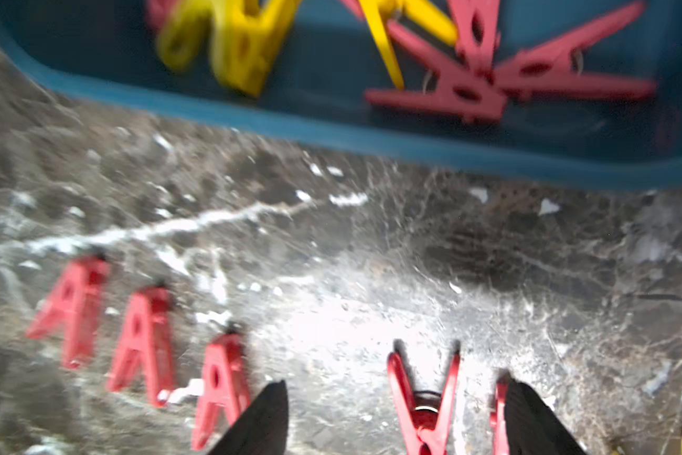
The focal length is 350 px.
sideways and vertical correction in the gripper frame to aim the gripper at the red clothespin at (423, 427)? 12mm right; 65mm down
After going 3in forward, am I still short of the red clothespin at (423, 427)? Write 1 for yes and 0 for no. 0
